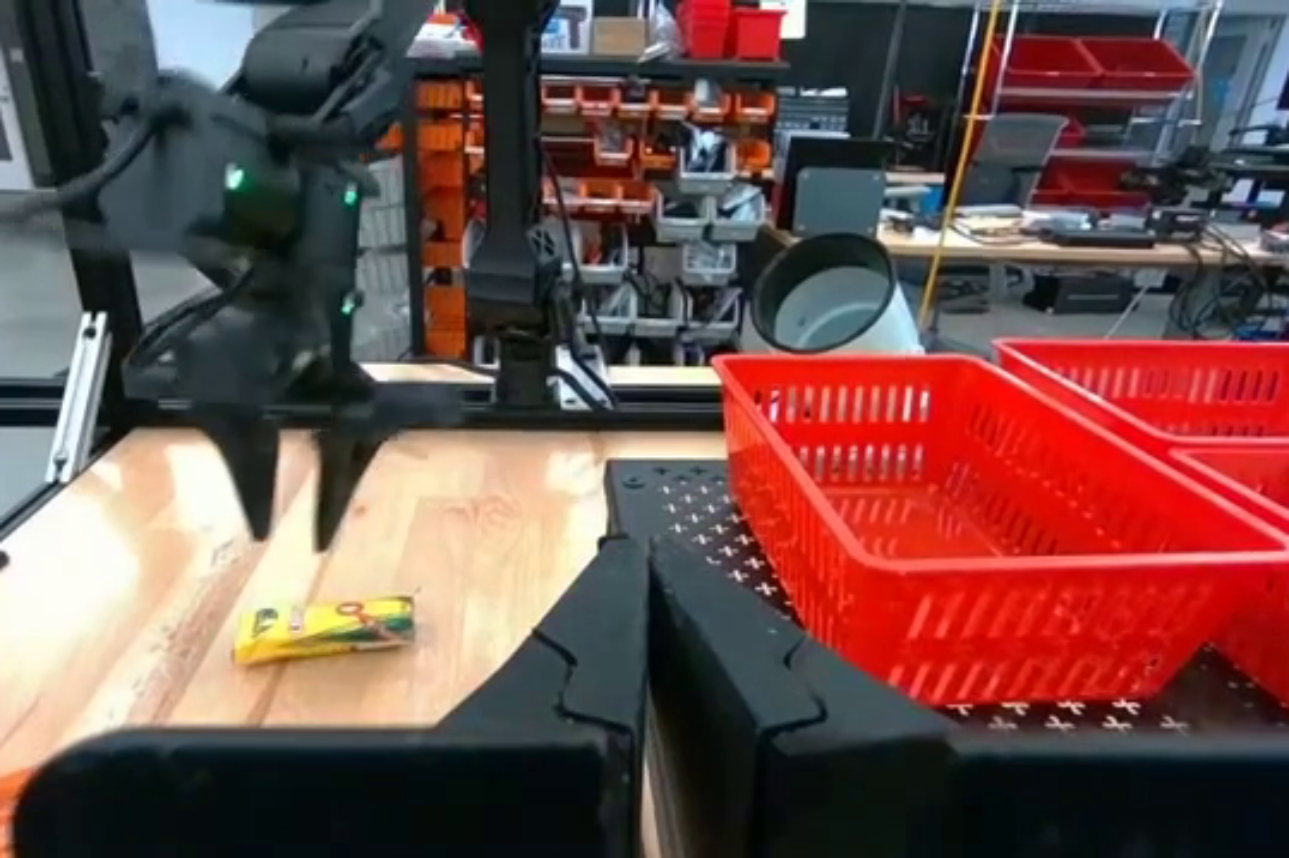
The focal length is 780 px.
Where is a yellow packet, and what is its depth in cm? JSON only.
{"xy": [298, 631], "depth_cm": 42.3}
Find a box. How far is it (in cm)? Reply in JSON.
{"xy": [616, 46], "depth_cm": 205.0}
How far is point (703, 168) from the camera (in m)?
2.122
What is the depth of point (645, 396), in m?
0.762
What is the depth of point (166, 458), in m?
0.649
